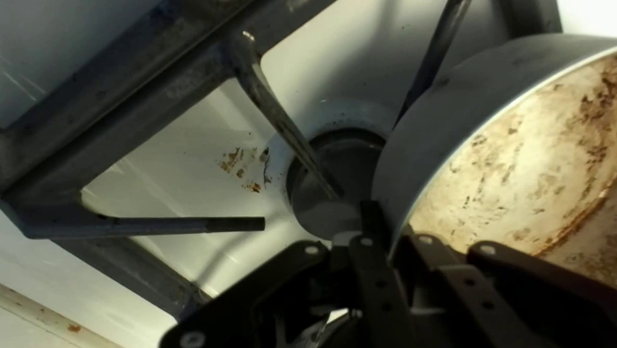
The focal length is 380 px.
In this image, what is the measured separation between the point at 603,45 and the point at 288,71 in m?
0.135

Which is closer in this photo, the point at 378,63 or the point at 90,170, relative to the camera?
the point at 90,170

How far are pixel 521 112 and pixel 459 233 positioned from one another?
0.068 m

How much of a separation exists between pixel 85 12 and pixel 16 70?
42mm

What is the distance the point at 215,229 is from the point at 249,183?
56mm

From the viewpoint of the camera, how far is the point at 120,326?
236 millimetres

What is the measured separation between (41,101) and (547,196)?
0.788 ft

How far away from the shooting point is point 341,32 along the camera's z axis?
197mm

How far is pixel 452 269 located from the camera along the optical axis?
0.337 ft

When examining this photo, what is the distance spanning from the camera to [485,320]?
8.2 cm

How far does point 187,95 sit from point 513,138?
14.7 cm

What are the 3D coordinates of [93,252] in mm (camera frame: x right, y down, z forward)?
(-113, 42, 201)

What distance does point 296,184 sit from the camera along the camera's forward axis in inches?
8.42

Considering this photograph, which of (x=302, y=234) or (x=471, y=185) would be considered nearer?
(x=471, y=185)

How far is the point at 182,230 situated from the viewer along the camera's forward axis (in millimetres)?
179

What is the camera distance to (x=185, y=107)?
0.554 feet

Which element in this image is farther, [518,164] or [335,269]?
[518,164]

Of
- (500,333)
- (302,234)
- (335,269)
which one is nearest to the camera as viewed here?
(500,333)

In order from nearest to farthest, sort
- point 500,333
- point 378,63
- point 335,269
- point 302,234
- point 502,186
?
point 500,333
point 335,269
point 502,186
point 378,63
point 302,234

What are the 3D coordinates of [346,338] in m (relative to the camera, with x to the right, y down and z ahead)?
(0.009, 0.038, 0.087)

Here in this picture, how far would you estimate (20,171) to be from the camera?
16.8 centimetres

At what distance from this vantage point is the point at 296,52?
19.8 centimetres

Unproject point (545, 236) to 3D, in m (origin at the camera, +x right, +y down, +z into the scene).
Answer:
(0.129, 0.034, 0.205)
